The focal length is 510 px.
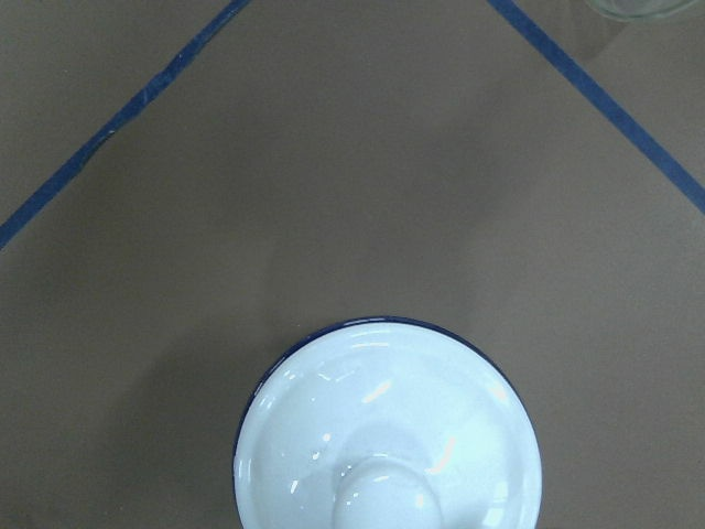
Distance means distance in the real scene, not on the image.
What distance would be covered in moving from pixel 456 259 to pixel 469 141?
0.065 m

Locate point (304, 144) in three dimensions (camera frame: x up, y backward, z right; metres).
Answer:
(0.068, -0.284, -0.027)

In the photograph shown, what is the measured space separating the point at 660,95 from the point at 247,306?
25.1 centimetres

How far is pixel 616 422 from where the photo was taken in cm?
27.1

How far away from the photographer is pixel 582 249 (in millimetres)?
274

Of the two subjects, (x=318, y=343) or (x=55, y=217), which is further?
(x=55, y=217)

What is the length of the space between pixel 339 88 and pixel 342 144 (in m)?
0.031

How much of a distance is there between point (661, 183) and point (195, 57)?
0.868 ft

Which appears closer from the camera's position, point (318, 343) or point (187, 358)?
point (318, 343)

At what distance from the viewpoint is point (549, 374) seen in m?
0.273

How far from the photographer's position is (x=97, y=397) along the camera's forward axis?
11.20 inches

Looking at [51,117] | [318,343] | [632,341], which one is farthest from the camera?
[51,117]

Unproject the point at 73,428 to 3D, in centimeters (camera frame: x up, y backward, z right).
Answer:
(-9.0, -28.4, -15.6)

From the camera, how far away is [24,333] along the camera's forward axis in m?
0.288

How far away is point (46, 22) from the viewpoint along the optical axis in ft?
0.965

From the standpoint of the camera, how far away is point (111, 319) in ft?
0.937

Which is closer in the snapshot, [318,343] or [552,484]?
[318,343]

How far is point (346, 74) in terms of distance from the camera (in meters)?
0.284

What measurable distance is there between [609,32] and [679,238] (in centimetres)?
11.7

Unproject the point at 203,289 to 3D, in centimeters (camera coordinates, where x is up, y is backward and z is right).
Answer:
(-1.3, -28.4, -8.3)

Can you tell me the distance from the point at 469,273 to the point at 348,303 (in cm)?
6.8

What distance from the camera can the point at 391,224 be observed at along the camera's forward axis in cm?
28.0

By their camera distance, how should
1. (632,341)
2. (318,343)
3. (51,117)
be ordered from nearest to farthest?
(318,343) → (632,341) → (51,117)
